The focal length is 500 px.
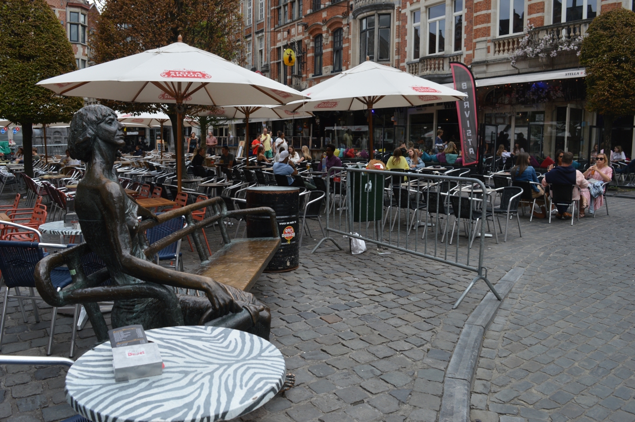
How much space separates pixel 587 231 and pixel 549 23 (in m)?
11.7

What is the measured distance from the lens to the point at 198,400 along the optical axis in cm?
175

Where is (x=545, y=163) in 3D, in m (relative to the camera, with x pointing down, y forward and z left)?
(-1.33, 13.92, -6.38)

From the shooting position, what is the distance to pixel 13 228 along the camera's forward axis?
5.90 m

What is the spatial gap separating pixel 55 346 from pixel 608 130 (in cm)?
1693

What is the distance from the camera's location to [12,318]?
4492 millimetres

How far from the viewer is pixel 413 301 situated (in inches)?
203

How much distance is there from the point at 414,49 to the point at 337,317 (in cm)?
2125

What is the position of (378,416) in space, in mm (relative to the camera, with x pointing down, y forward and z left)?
(1235, 2988, -366)

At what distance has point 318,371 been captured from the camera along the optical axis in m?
3.55

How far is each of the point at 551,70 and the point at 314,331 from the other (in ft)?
53.7

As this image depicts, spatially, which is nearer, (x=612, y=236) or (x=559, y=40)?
(x=612, y=236)

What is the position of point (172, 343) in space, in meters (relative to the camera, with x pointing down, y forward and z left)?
(0.59, 2.21, 0.64)

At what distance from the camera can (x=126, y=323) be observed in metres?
2.64

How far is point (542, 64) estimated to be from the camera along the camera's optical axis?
57.8 ft

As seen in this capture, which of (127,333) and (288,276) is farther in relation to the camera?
(288,276)

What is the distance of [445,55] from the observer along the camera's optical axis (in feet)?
69.7

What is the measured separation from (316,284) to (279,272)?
64 centimetres

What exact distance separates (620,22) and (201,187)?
518 inches

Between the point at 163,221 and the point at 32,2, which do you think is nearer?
the point at 163,221

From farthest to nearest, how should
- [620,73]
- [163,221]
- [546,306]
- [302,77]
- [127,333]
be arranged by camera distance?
[302,77] → [620,73] → [546,306] → [163,221] → [127,333]

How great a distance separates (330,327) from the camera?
14.5 feet

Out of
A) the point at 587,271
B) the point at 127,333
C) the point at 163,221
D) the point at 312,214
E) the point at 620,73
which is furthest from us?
the point at 620,73
